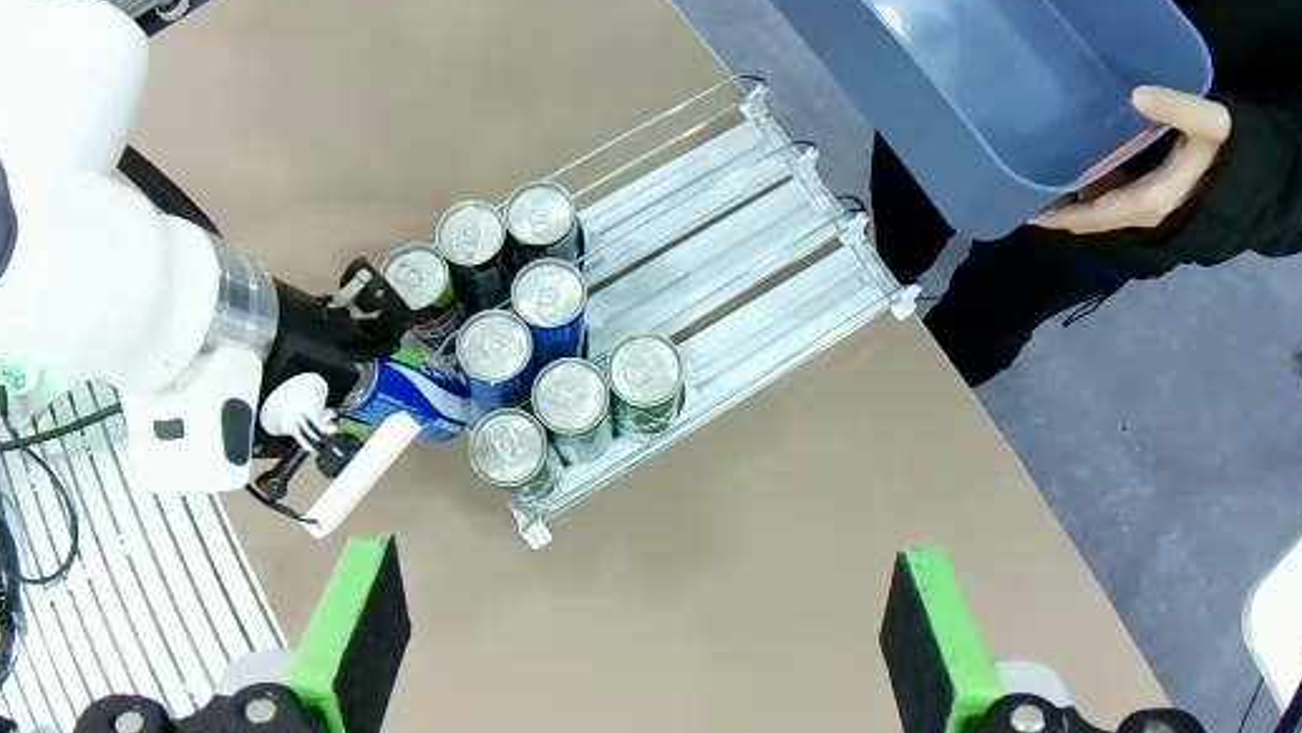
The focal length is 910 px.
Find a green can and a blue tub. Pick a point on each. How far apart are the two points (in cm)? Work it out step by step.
Green can: at (645, 363), depth ≈ 60.1 cm
Blue tub: at (975, 11), depth ≈ 57.8 cm
Offset across the image ≈ 33.7 cm
Depth offset = 60.1 - 57.8 = 2.3 cm
Straight-line distance = √(offset across the image² + depth offset²) = √(33.7² + 2.3²) = 33.8 cm
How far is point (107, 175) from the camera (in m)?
0.353
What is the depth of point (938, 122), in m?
0.475
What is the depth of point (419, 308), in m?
0.629
